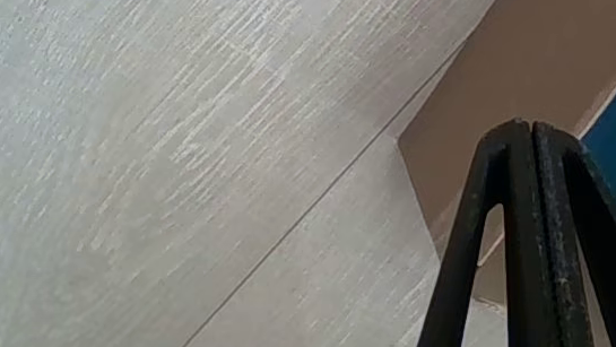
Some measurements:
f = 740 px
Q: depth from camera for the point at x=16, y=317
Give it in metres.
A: It's about 0.430 meters away.
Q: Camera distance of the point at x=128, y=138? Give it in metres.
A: Around 0.376 meters.
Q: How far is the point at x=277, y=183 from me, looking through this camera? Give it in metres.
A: About 0.394 meters.
